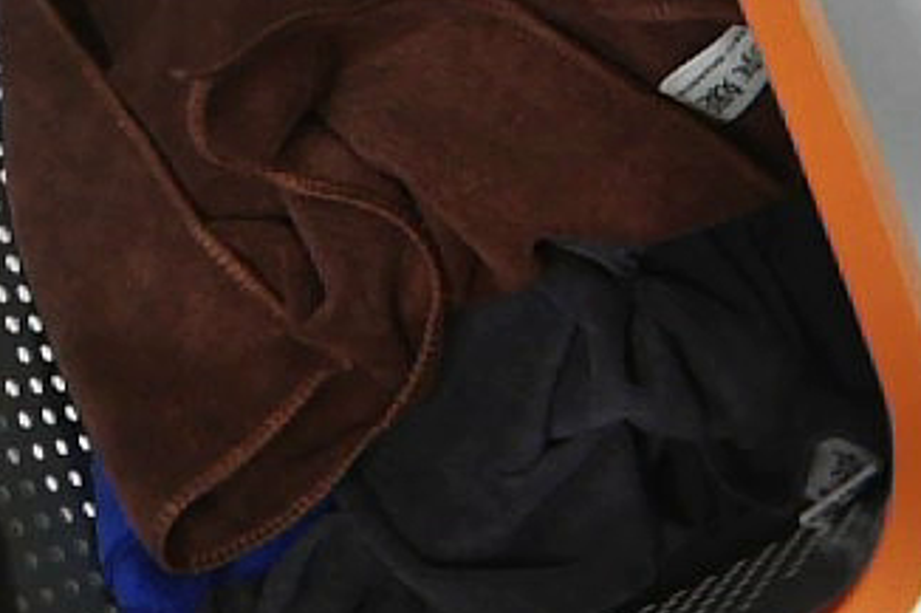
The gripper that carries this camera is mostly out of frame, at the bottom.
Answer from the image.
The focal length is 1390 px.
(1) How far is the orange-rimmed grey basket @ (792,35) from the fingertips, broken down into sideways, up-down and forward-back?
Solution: Right 4.2 centimetres, up 2.0 centimetres and forward 12.7 centimetres
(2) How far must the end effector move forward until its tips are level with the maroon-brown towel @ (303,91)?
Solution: 26.4 centimetres
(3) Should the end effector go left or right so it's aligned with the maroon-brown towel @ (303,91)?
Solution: Left
